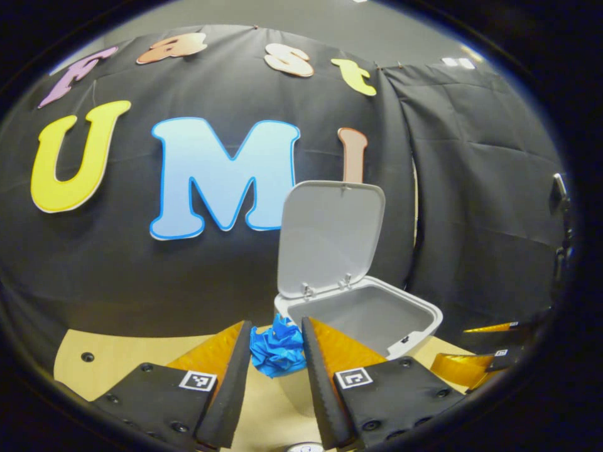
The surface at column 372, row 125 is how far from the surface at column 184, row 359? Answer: 912 mm
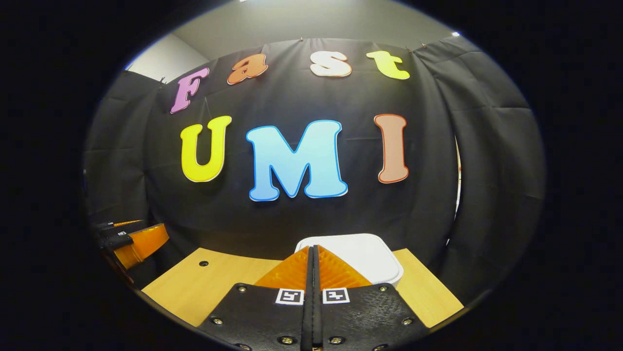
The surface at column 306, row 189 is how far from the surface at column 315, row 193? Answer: 31 mm
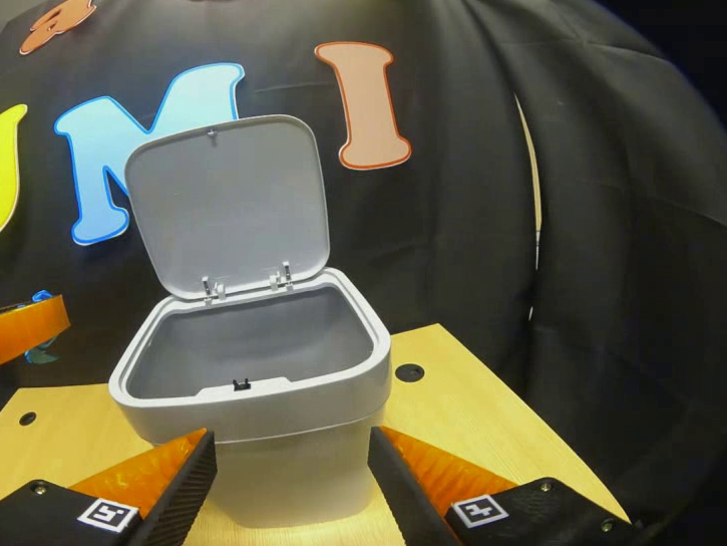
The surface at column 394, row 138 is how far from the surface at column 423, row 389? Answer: 475 mm
